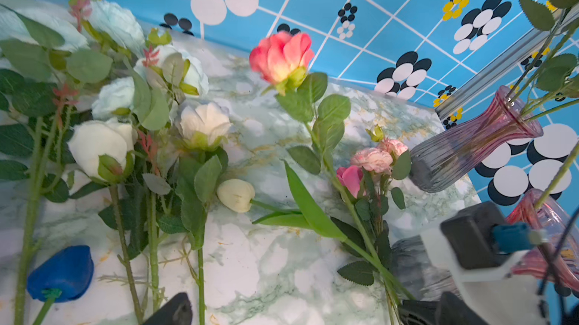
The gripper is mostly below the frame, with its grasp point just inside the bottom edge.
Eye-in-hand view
Q1. How far must I translate sideways so my jaws align with the blue flower? Use cm.
A1. left 19.9

Q2. Ignoring left-right and up-down, how far ahead of the fingers along the gripper's axis is the blue flower? Use cm.
A2. 8.1

